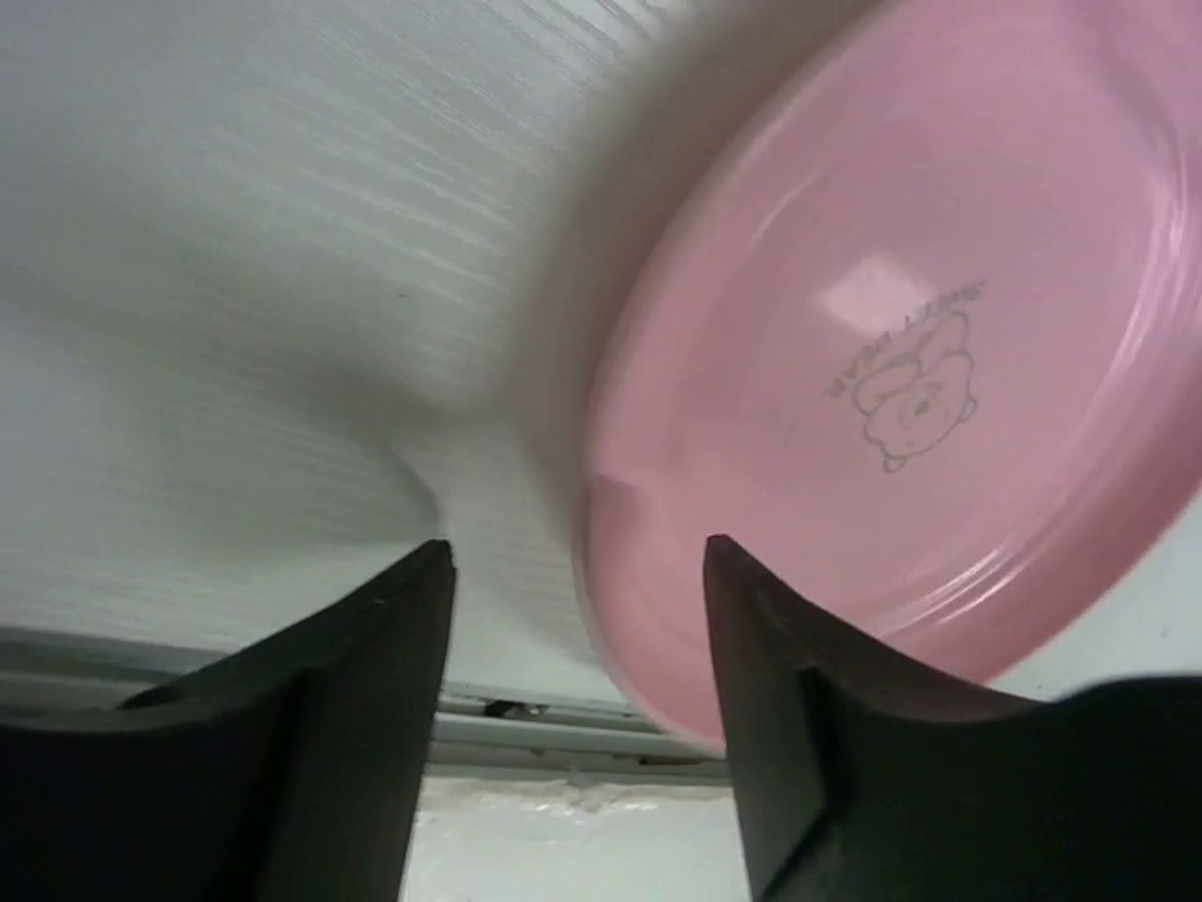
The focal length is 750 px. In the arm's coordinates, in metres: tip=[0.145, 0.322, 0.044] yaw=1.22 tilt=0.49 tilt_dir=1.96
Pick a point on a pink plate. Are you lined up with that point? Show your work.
Pink plate: pixel (904, 365)
Where the gripper would land: (549, 502)
Error right in the image ≈ 0.083 m
Error up in the image ≈ 0.023 m
Image right, in the arm's axes = (cos(yaw), sin(yaw)) = (cos(1.22), sin(1.22)) = (0.344, 0.939)
Image up, in the arm's axes = (-sin(yaw), cos(yaw)) = (-0.939, 0.344)
Move = error right × image right + error up × image up = 0.083 × (0.344, 0.939) + 0.023 × (-0.939, 0.344) = (0.007, 0.086) m
Target = tip + move = (0.145, 0.322) + (0.007, 0.086) = (0.152, 0.408) m
Length of the move = √(0.007² + 0.086²) = 0.086 m
Lined up (within 0.02 m)? 0.086 ≥ 0.02, so no
